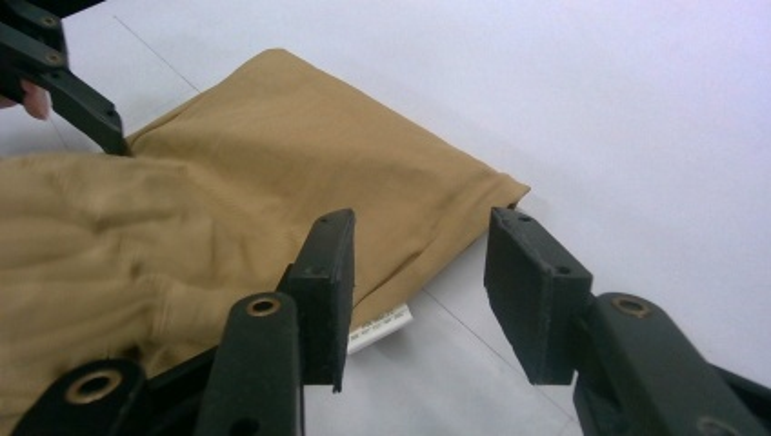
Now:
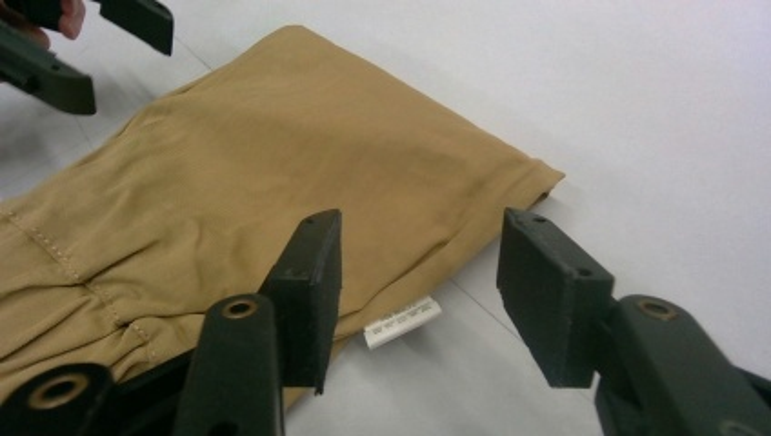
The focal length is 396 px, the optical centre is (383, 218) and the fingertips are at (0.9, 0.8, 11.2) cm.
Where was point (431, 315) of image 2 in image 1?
[404, 321]
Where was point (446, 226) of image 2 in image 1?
[420, 237]
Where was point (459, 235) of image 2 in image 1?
[431, 246]
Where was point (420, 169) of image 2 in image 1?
[397, 185]
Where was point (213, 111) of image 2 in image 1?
[199, 133]
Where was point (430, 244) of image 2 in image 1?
[405, 255]
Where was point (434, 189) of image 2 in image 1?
[409, 202]
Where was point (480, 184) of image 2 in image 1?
[452, 197]
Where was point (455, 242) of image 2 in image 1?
[427, 253]
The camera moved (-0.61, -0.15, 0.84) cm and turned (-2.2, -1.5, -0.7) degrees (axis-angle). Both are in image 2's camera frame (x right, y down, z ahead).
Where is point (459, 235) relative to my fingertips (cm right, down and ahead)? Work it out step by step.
Same point in image 1: (431, 246)
Lens distortion: small
Without the rotation = (431, 246) rotated by (2.2, 1.5, 0.7) degrees = (441, 231)
Disparity in x = 441 - 459 = -18 px
Pixels from centre = 441 - 383 = 58 px
Depth = (focal length × move right - pixels from centre × move ahead) / disparity = (396 × (-0.61) - 58 × 0.84) / (-18) = (-241.56 - 48.72) / (-18) = -290.28 / (-18) = 16.1 cm
Right of the camera = (x - centre x) × depth / focal length = (459 - 383) × 16.1 / 396 = 3.1 cm
Down from the camera = (y - centre y) × depth / focal length = (235 - 218) × 16.1 / 396 = 0.7 cm
Offset = (right, down, depth) - fingertips = (3.1, 0.7, 16.1) - (0.9, 0.8, 11.2) = (2.2, -0.1, 4.9) cm
Between the fingers? no
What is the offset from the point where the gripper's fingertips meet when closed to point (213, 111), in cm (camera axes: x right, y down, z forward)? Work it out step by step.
Same point in image 1: (199, 133)
Lens distortion: small
Without the rotation = (199, 133) rotated by (2.2, 1.5, 0.7) degrees = (211, 116)
Disparity in y = 116 - 111 = 5 px, too small to triangulate
Depth ≈ 21.9 cm
Right of the camera = (x - centre x) × depth / focal length = (213 - 383) × 21.9 / 396 = -9.4 cm
Down from the camera = (y - centre y) × depth / focal length = (111 - 218) × 21.9 / 396 = -5.9 cm
Offset = (right, down, depth) - fingertips = (-9.4, -5.9, 21.9) - (0.9, 0.8, 11.2) = (-10.3, -6.7, 10.7) cm
Between the fingers? no
